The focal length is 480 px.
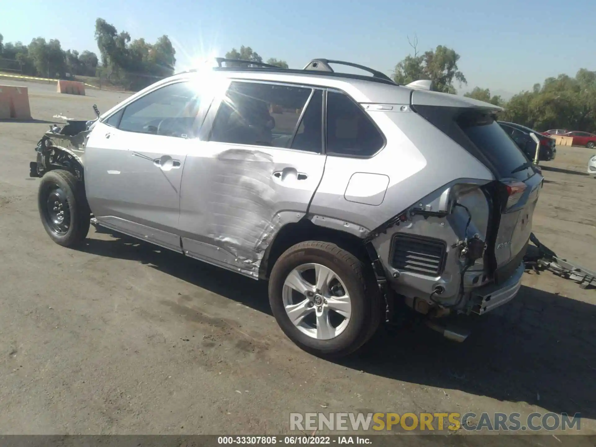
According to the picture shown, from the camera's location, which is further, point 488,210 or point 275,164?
point 275,164

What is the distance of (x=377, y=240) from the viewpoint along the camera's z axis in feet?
10.4

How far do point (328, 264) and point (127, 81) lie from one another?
7756 centimetres

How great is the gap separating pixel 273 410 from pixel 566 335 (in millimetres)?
2812

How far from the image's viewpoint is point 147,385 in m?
3.10

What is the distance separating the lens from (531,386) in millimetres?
3385

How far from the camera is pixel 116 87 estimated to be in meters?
72.4

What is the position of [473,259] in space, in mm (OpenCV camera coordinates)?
(1089, 222, 2979)

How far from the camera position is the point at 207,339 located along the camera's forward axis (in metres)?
3.71

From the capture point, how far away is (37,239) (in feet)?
18.4

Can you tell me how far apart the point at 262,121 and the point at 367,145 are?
1037 mm

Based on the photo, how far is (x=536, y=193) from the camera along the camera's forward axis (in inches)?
144

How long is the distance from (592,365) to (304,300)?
2319 millimetres

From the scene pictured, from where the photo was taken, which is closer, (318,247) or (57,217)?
(318,247)

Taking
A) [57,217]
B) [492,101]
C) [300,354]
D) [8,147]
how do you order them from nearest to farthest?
[300,354], [57,217], [8,147], [492,101]

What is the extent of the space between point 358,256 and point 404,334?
1.07 meters

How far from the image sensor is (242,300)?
14.6 feet

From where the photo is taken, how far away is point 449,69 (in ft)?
186

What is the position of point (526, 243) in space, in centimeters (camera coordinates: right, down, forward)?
(182, 16, 384)

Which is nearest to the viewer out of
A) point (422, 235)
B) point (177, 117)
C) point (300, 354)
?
point (422, 235)

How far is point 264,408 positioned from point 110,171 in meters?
2.93

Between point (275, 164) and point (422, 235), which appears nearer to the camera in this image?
point (422, 235)

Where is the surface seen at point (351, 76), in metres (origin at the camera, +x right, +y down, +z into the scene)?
(0.41, -1.12, 3.66)
